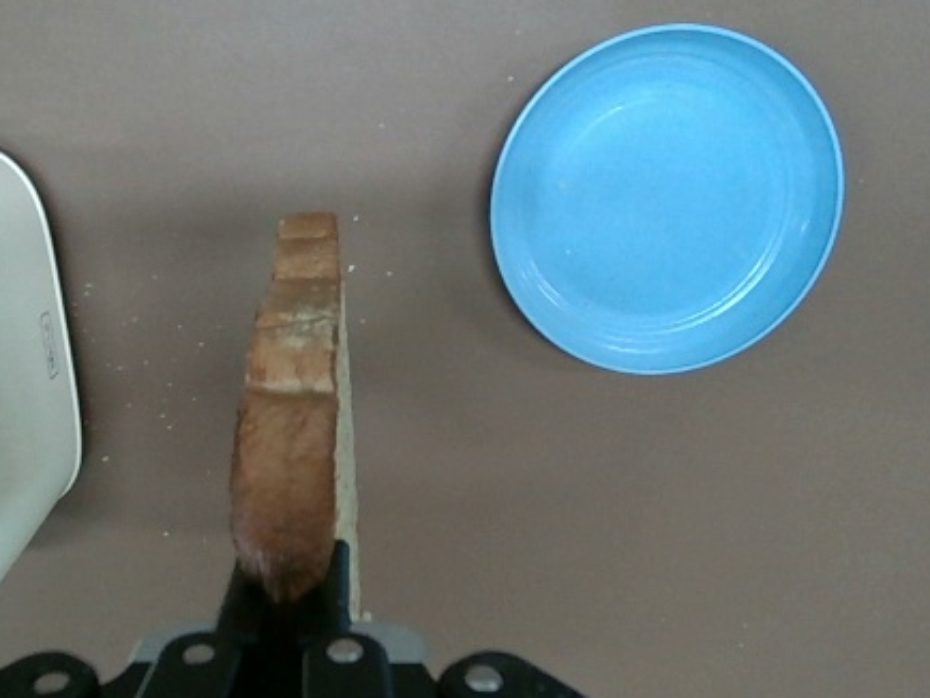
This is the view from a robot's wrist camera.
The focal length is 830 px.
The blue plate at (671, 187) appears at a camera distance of 18.8 inches.
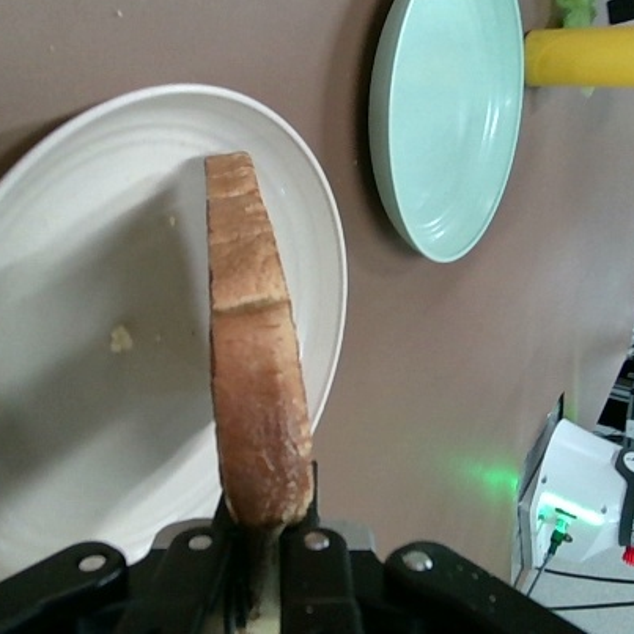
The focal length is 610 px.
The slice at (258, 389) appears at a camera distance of 4.8 inches.
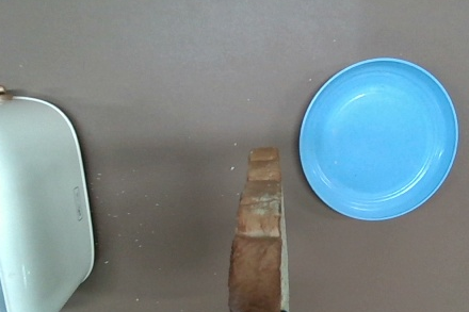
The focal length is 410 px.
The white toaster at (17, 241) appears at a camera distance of 13.5 inches.
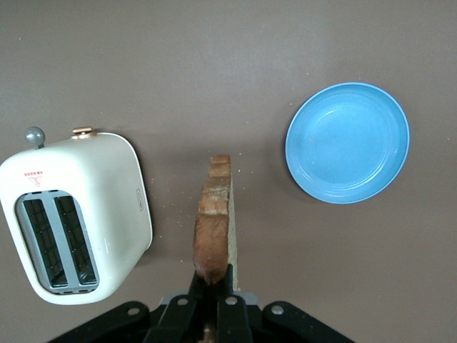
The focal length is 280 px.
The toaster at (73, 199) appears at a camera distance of 13.6 inches.
